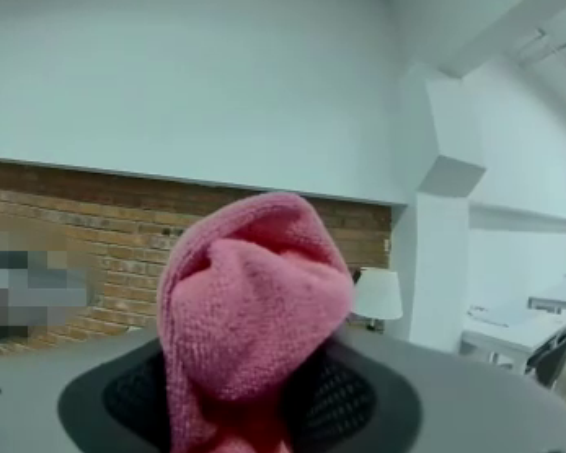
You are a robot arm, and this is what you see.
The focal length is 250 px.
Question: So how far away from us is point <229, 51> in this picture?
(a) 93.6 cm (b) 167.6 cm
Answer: a

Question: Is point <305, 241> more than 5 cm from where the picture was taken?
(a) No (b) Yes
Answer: b

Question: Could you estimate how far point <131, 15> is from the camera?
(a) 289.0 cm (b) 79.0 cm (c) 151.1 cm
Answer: b

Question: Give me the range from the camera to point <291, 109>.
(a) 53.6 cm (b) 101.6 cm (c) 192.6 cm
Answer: b

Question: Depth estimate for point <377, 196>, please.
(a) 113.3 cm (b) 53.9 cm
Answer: a

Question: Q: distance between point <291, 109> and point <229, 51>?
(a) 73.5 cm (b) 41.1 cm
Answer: b

